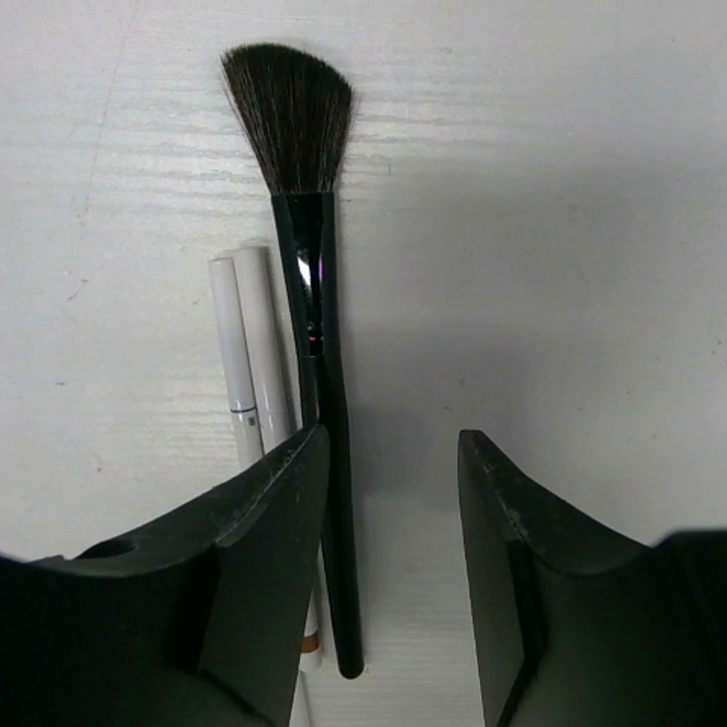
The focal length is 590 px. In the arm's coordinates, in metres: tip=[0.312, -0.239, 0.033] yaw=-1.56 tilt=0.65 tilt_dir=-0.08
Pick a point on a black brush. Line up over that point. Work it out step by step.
Black brush: at (308, 258)
Going straight down, the gripper lands at: (390, 421)
Error right in the image ≈ -0.021 m
Error up in the image ≈ 0.044 m
Image right, in the arm's axes = (cos(yaw), sin(yaw)) = (cos(-1.56), sin(-1.56)) = (0.011, -1.000)
Image up, in the arm's axes = (-sin(yaw), cos(yaw)) = (1.000, 0.011)
Move = error right × image right + error up × image up = -0.021 × (0.011, -1.000) + 0.044 × (1.000, 0.011) = (0.044, 0.021) m
Target = tip + move = (0.312, -0.239) + (0.044, 0.021) = (0.356, -0.218) m
Distance to move = √(0.044² + 0.021²) = 0.049 m
Lined up already (within 0.02 m)? 0.049 ≥ 0.02, so no
